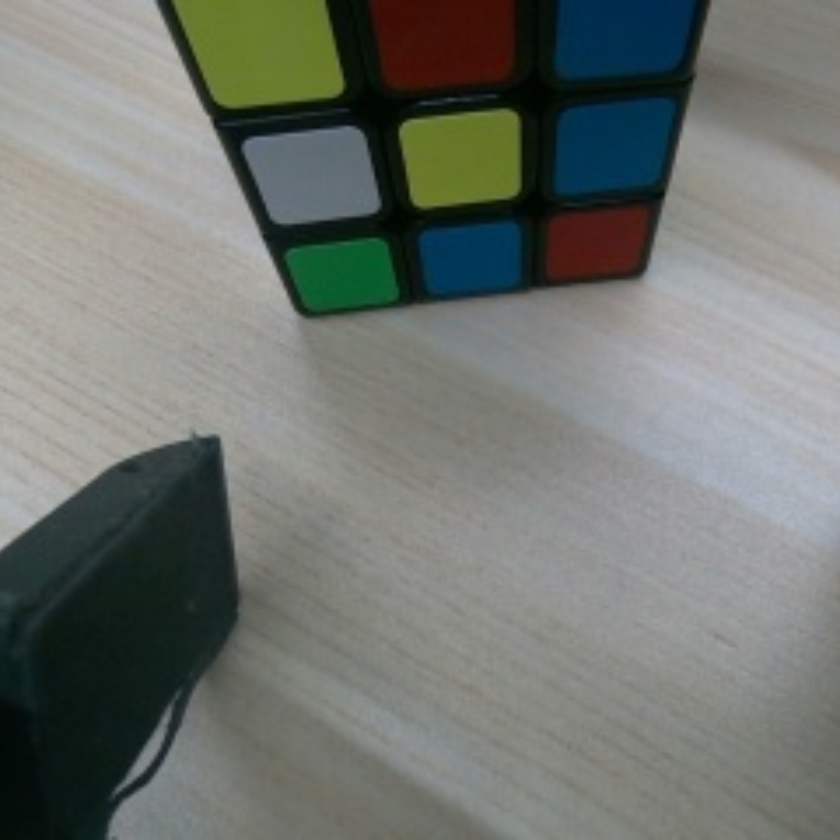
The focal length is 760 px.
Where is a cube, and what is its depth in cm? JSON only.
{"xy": [446, 141], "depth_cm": 9.3}
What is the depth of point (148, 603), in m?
0.063
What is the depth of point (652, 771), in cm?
8.9
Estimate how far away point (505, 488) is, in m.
0.106
